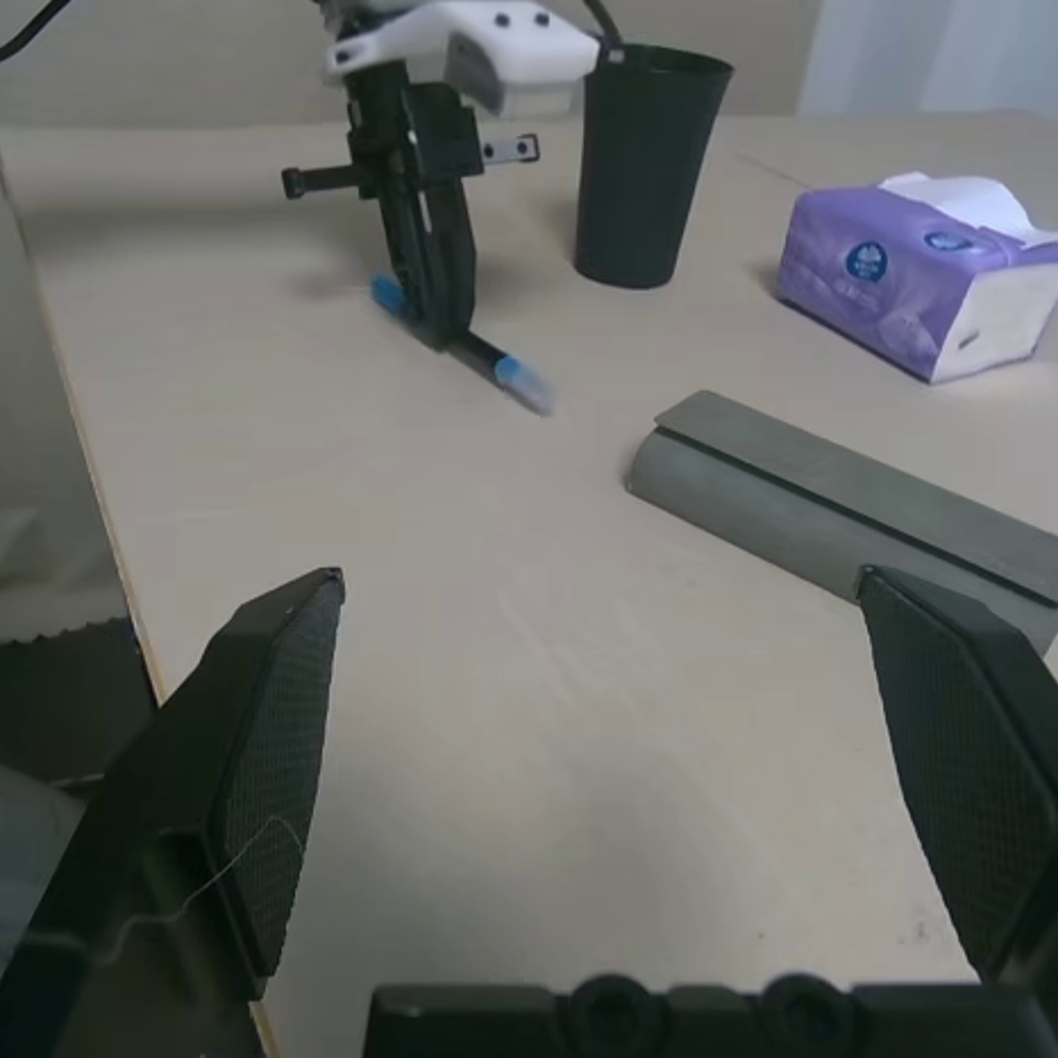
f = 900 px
> If this image were a map with north pointing down, which of the soft tissue wad or the black cup would lie further north?
the soft tissue wad
> If you cropped inward from the left edge of this photo, which would be cut off first, the black cup or the soft tissue wad?
the black cup
> Going from the bottom of the image toward the top, which do you get to later: the black cup or the soft tissue wad?
the black cup
> If the soft tissue wad slid sideways at a constant speed, which way, left or right, would get it out of the photo sooner?
right
